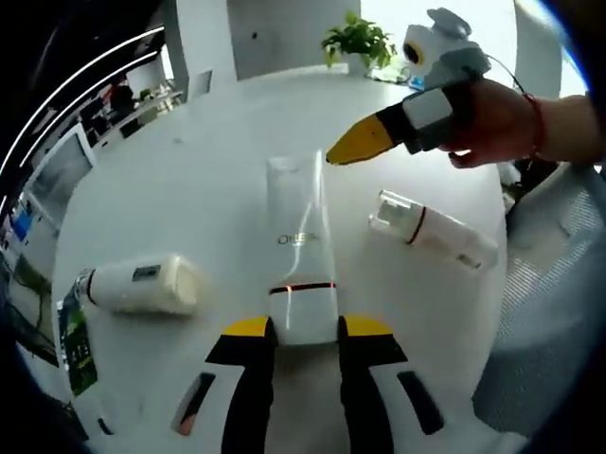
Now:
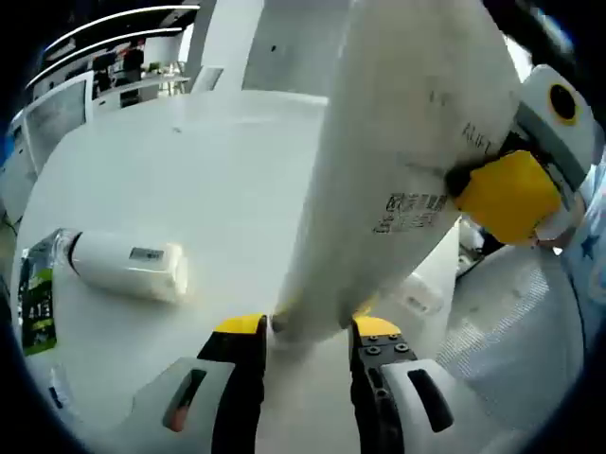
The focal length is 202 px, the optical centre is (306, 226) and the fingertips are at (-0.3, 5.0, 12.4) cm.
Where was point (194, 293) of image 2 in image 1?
[206, 299]
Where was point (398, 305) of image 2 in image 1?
[448, 265]
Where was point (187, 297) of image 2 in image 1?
[199, 305]
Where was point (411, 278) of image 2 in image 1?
[456, 230]
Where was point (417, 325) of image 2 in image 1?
[473, 285]
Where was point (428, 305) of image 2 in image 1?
[481, 261]
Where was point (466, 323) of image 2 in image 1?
[520, 264]
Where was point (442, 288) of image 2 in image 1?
[493, 237]
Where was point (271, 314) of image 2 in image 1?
[286, 306]
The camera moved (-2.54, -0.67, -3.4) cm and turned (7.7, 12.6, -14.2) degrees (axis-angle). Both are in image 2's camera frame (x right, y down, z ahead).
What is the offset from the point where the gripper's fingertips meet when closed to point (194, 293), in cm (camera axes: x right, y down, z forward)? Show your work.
In image 1: (206, 299)
Lens distortion: large, but it mostly cancels out here
With the camera's turn undone = (206, 299) rotated by (-7.7, -12.6, 14.2) degrees = (111, 307)
Disparity in x = 111 - 194 = -83 px
Pixels from centre = 111 - 306 = -195 px
Depth = (focal length * move right - pixels from centre * move ahead) / disparity = (202 * (-2.54) - (-195) * (-3.4)) / (-83) = (-513.08 - 663) / (-83) = -1176.08 / (-83) = 14.2 cm
Right of the camera: about -9.3 cm
Down from the camera: about 5.6 cm
Offset = (right, down, depth) - fingertips = (-9.3, 5.6, 14.2) - (-0.3, 5.0, 12.4) = (-9.0, 0.6, 1.8) cm
Would the fingertips close on that exact spot? no
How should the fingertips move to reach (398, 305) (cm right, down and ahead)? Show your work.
In image 1: (448, 265)
Lens distortion: too large to triangulate
Depth by eye: about 18.6 cm
Right of the camera: about 9.7 cm
Down from the camera: about 8.3 cm
Offset = (right, down, depth) - fingertips = (9.7, 8.3, 18.6) - (-0.3, 5.0, 12.4) = (10.0, 3.3, 6.2) cm
Would the fingertips close on that exact spot? no
